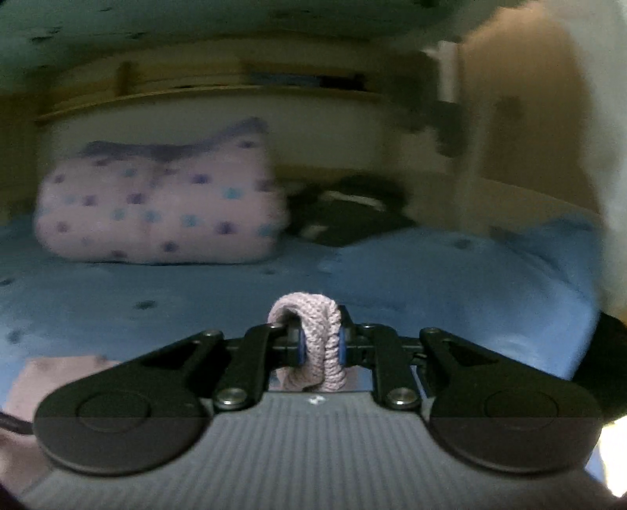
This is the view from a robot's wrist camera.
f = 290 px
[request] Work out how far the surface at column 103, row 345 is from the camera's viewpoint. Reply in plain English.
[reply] It's 40.8 centimeters away.
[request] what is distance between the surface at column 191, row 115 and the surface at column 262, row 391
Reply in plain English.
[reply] approx 130.7 centimeters
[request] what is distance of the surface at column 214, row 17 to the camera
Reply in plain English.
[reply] I'd estimate 70.6 centimeters.
